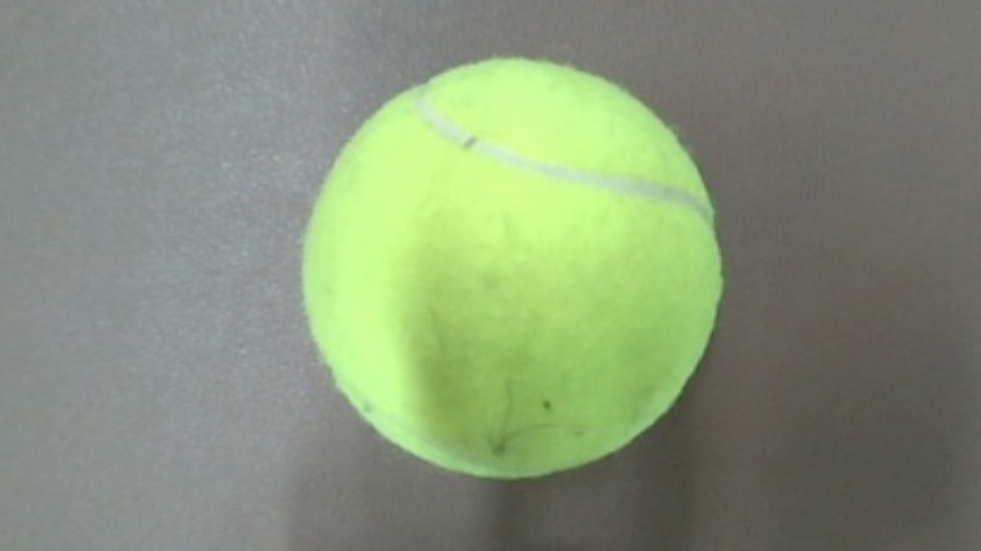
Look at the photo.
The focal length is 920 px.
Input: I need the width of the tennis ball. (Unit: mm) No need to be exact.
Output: Probably around 65 mm.
